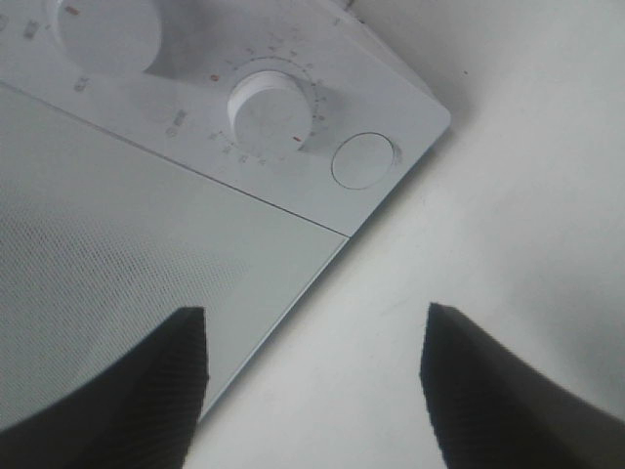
Teleop here, how wide is the round button at column 363, row 160 so I can set the jaws (inches)? Digits only.
1.4
What distance separates the dial at column 109, row 36 from the round button at column 363, row 160 (inches)? Digits only.
5.3
